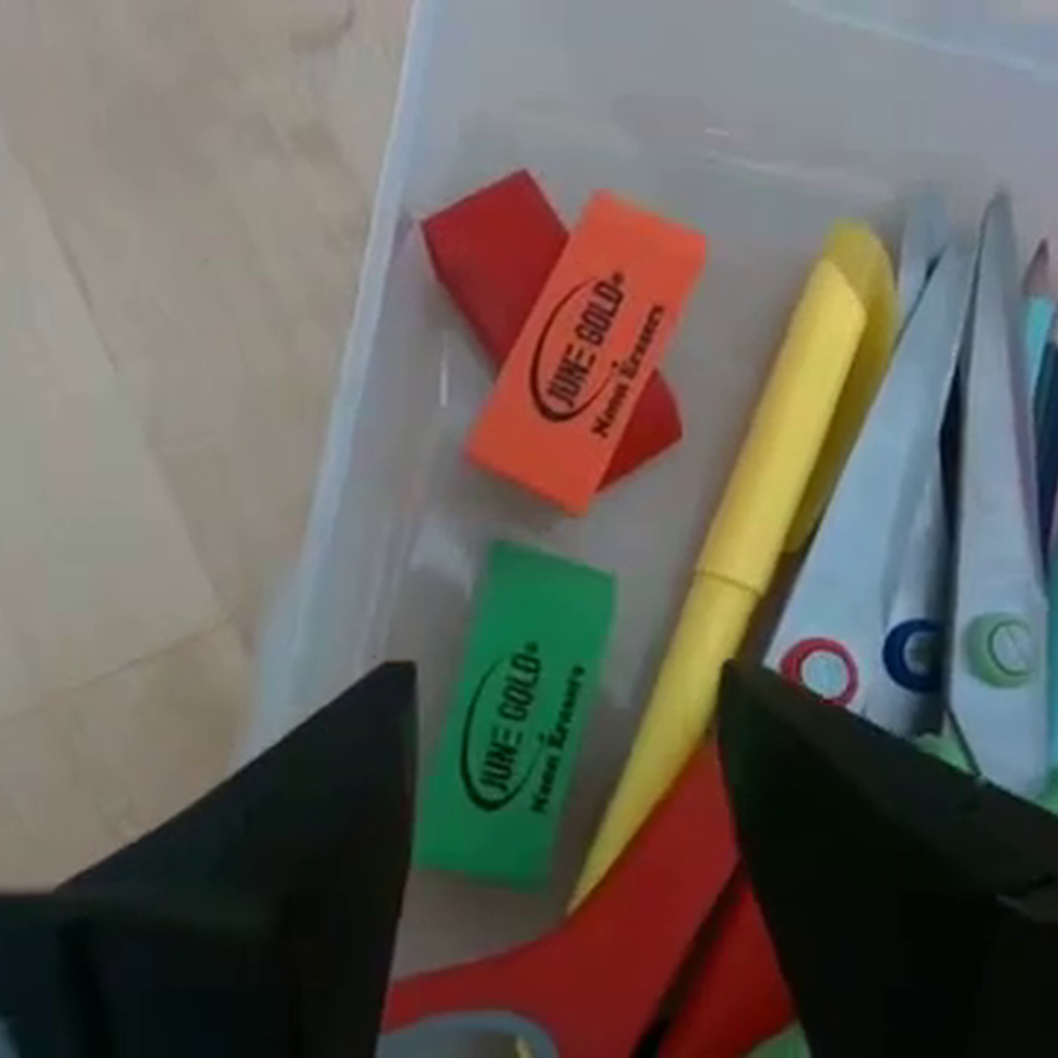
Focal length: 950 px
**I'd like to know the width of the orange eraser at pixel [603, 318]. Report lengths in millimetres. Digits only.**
19

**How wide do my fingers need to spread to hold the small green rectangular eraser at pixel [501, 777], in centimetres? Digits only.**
1.9

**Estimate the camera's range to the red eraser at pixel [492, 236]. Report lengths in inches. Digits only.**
5.7

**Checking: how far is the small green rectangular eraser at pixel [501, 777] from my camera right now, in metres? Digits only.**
0.137

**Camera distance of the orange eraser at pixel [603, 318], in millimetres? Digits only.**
138

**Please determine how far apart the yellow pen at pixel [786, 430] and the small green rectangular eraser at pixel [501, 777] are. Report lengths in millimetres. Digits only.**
68

